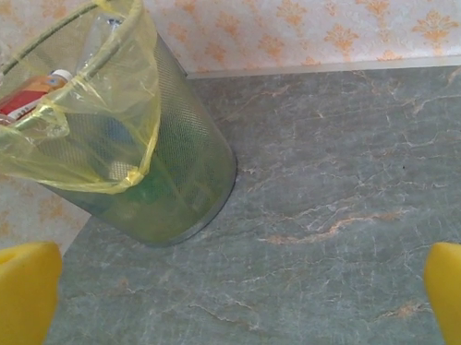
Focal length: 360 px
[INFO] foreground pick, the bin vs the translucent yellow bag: The translucent yellow bag
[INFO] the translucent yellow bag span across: 0.20m
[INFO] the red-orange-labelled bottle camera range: 0.38m
